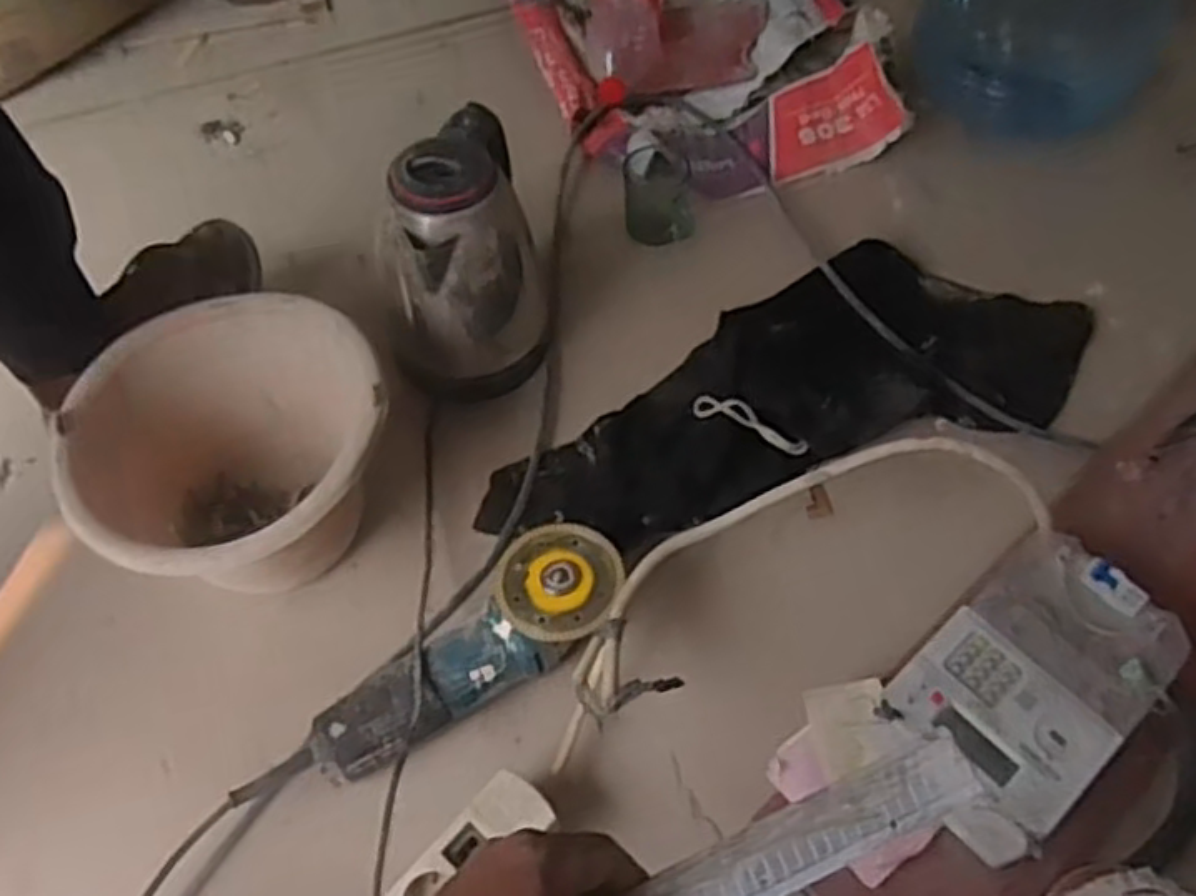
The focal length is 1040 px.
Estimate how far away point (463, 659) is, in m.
0.78
